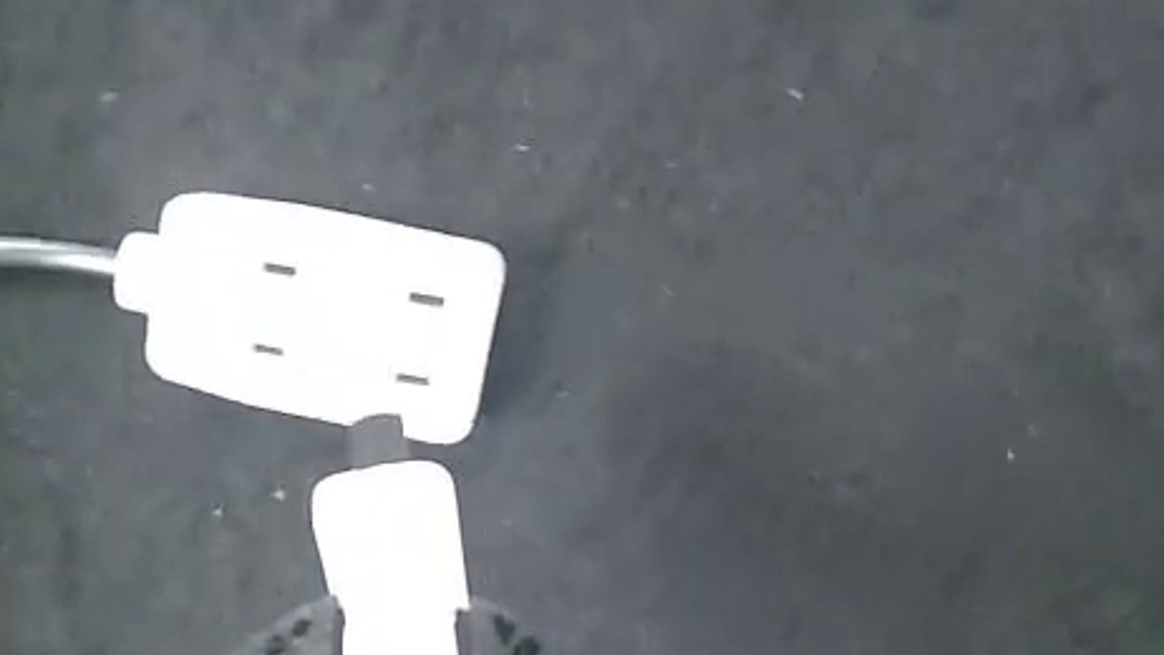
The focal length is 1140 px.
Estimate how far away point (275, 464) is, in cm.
19.1
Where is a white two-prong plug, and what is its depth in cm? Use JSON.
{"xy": [396, 560], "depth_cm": 12.8}
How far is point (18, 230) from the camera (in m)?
0.181
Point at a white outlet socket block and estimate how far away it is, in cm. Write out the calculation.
Pixel: (323, 313)
Edges: (115, 270), (489, 350)
Apparent span = √((489 - 115)² + (350 - 270)²) = 382 px
Physical span ≈ 5.8 cm
Depth = focal length × physical span / apparent span = 1140 × 5.8 / 382 = 17.3 cm
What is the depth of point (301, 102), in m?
0.177
